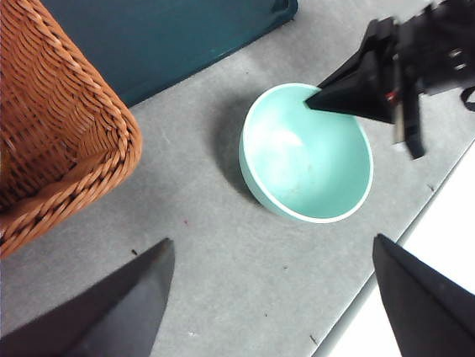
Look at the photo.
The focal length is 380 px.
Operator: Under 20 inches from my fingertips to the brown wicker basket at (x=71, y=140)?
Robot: yes
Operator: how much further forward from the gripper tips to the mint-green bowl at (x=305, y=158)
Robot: About 237 millimeters, forward only.
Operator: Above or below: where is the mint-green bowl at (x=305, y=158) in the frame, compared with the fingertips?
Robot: The mint-green bowl at (x=305, y=158) appears above the fingertips in the frame.
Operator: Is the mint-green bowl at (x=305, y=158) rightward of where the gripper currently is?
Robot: yes
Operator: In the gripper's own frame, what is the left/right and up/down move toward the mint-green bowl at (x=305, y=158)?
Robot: Shift 28 millimeters right and 60 millimeters down.
